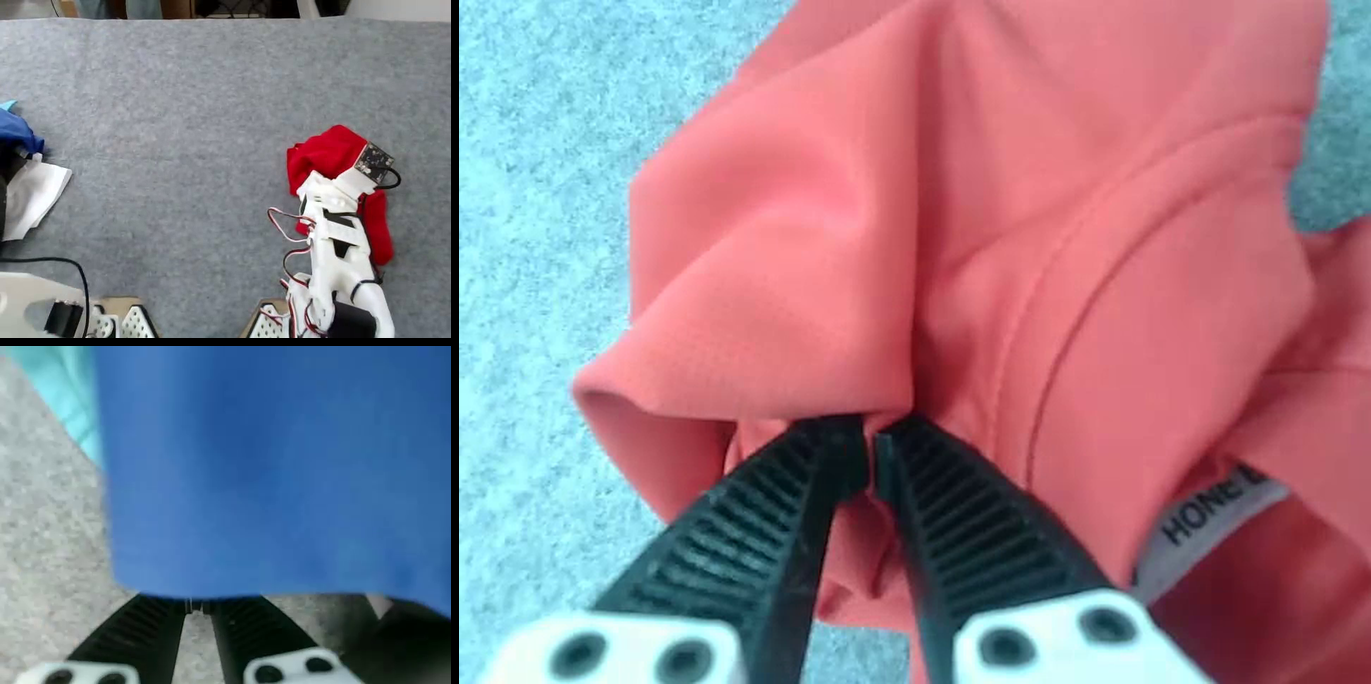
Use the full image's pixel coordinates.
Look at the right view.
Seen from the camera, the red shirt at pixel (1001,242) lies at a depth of 12 cm.
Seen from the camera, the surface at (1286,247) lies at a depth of 10 cm.
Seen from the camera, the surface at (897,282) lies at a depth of 12 cm.
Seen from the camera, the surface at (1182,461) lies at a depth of 10 cm.
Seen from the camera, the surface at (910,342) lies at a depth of 12 cm.
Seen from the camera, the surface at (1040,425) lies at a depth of 11 cm.
